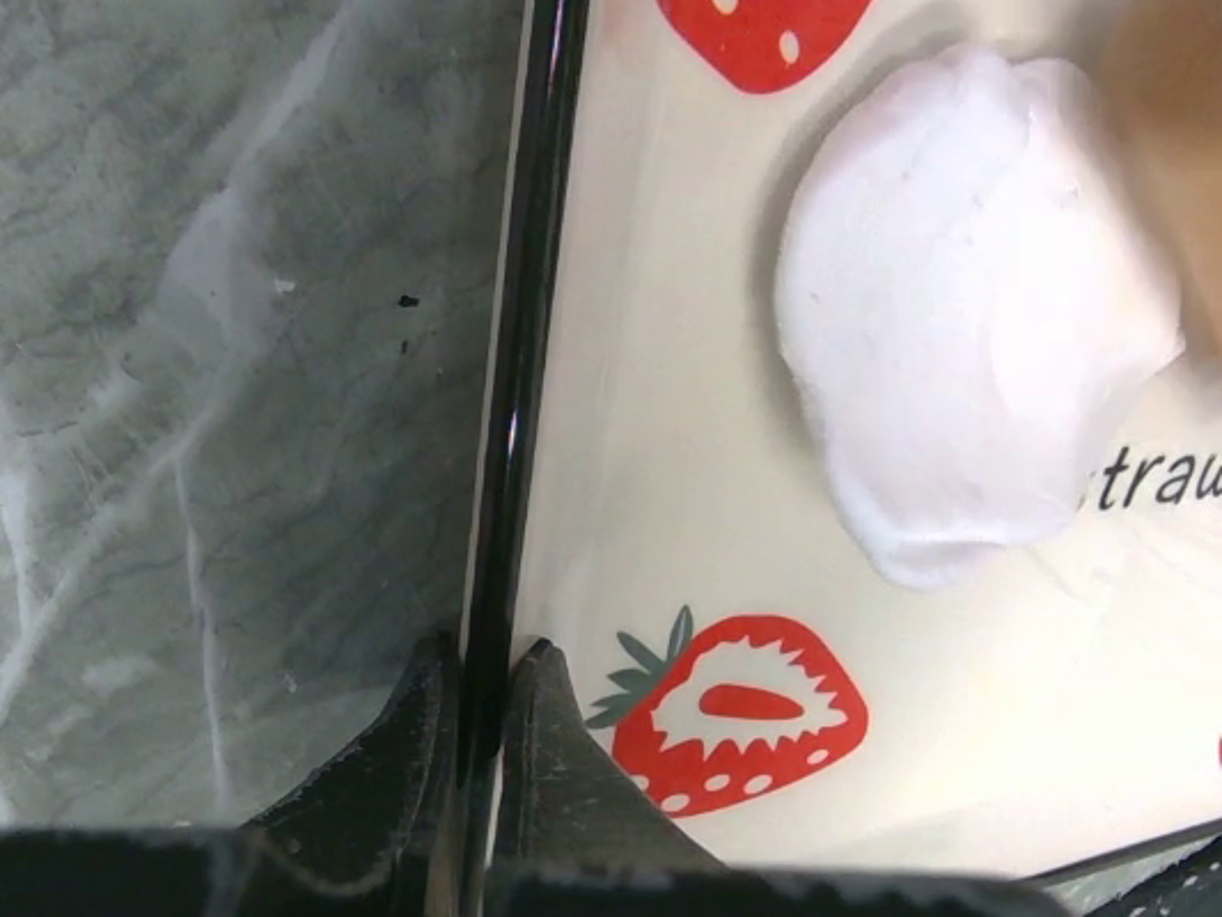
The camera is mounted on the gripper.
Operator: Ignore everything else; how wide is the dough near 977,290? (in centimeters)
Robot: Roughly 4.9 cm.
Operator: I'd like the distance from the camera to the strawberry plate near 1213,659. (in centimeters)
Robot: Roughly 23.3 cm.
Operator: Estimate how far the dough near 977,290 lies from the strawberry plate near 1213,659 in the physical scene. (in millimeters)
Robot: Roughly 157 mm.
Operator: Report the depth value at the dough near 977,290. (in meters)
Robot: Roughly 0.130 m.
